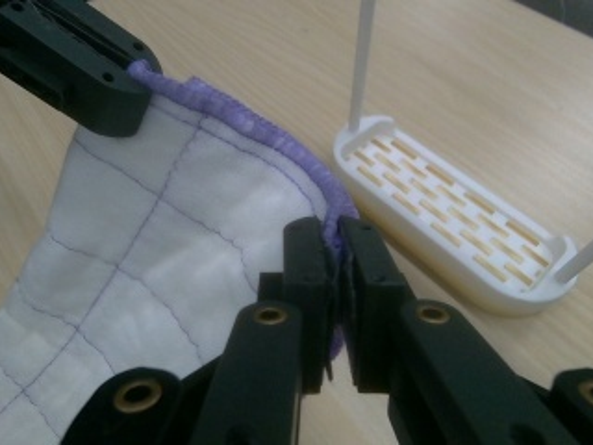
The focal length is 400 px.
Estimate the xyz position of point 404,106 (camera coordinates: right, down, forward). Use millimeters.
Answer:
(89, -96, 334)

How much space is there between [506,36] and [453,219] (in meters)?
0.244

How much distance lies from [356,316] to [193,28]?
392 mm

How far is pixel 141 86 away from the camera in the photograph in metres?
0.105

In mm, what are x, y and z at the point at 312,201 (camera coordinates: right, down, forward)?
(4, -6, 109)

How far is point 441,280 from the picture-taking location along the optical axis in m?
0.248

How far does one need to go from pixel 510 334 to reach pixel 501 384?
8.15 inches

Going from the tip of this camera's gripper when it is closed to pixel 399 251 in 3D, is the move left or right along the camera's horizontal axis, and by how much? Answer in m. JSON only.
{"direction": "right", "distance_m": 0.060}

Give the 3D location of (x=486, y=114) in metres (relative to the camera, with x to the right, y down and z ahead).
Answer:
(0.155, -0.088, 0.330)

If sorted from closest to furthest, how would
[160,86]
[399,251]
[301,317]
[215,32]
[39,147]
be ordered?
[301,317] < [160,86] < [399,251] < [39,147] < [215,32]

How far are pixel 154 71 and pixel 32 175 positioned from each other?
0.243 meters

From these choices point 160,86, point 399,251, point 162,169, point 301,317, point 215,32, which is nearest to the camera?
point 301,317

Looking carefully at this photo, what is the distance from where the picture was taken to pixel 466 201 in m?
0.266

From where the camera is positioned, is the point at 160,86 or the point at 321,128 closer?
the point at 160,86

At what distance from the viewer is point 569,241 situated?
9.23 inches

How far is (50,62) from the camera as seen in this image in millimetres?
107

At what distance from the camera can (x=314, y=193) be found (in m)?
0.109

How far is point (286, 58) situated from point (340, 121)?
9.3cm

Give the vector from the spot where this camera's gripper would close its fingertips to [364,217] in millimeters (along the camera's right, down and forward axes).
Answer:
(40, -10, 164)

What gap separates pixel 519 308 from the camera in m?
0.222

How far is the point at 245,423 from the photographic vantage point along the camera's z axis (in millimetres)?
46

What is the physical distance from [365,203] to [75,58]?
0.194 m

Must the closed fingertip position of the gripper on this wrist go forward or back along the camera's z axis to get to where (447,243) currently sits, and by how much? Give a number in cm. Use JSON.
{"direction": "forward", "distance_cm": 12.3}

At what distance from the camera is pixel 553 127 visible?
0.322m

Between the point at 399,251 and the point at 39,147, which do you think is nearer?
the point at 399,251

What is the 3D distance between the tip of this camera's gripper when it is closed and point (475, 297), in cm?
15.9

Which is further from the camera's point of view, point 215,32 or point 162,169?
point 215,32
